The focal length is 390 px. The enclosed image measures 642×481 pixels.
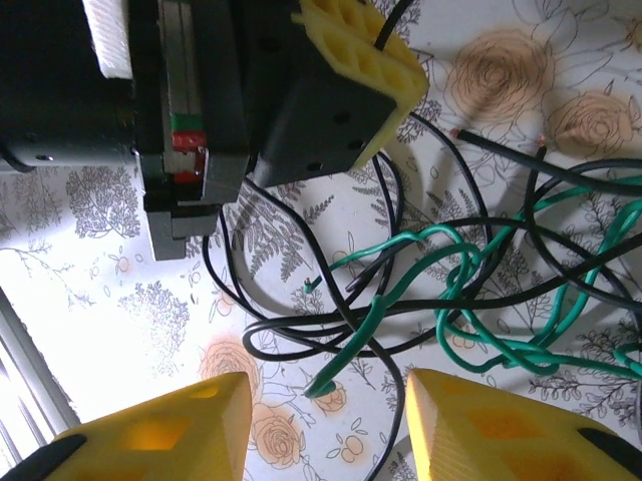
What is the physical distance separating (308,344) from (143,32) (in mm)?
145

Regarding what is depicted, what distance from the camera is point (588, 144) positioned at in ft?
0.491

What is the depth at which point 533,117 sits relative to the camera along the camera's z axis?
0.157 meters

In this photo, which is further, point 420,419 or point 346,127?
point 346,127

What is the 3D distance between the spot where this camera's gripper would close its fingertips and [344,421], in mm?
104

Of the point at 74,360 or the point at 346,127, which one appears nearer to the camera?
the point at 346,127

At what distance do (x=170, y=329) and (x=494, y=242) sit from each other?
0.591 ft

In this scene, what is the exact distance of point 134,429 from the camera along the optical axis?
2.66 inches

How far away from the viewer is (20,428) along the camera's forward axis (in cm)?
27.9

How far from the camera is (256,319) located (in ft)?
0.672

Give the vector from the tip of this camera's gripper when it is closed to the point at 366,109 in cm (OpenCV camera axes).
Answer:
(1.1, -7.2, 1.7)

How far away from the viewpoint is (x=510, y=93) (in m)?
0.161

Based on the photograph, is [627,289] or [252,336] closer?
[627,289]

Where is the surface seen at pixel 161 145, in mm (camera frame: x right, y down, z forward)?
(-33, -19, 80)

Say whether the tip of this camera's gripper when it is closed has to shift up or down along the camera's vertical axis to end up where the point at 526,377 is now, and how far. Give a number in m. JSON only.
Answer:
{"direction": "down", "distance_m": 0.020}

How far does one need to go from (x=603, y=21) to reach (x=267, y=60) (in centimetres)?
13.9

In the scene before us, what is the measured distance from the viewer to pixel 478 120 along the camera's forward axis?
165 millimetres

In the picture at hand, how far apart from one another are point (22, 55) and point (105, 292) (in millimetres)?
195

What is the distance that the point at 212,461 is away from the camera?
64 mm

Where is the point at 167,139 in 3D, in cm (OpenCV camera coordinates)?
(-3.2, -2.1, 8.1)

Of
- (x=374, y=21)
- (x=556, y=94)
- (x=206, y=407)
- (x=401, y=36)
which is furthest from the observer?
(x=401, y=36)

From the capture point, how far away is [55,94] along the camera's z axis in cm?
8.8

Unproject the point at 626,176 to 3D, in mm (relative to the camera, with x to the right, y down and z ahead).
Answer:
(113, -24, 145)

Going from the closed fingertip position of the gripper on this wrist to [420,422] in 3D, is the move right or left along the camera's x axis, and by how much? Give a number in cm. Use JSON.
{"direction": "right", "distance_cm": 1.9}

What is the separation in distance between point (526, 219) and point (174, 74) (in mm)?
132

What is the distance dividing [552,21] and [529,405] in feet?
0.509

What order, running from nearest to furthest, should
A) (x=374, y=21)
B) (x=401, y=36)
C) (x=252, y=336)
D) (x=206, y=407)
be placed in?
(x=206, y=407), (x=374, y=21), (x=401, y=36), (x=252, y=336)
